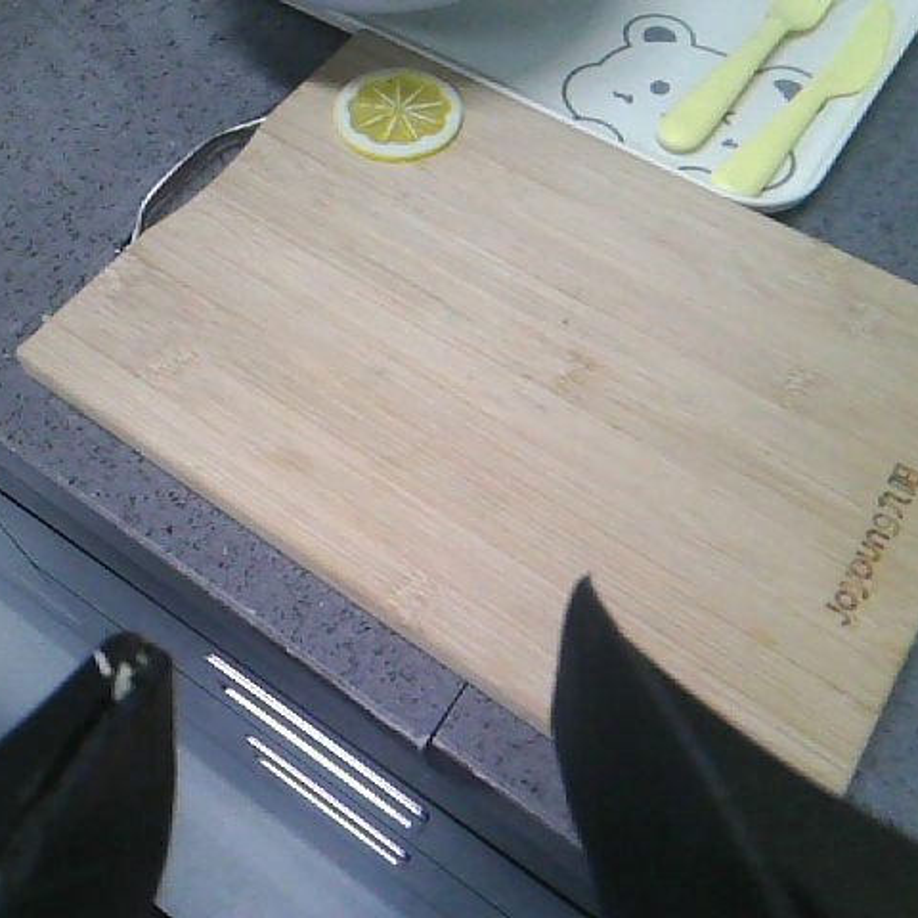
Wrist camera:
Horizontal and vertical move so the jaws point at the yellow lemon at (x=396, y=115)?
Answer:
In the wrist camera view, aligning the jaws with the yellow lemon at (x=396, y=115) takes a move of 21mm to the right and 57mm up.
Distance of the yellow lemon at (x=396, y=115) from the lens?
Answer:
The camera depth at the yellow lemon at (x=396, y=115) is 432mm.
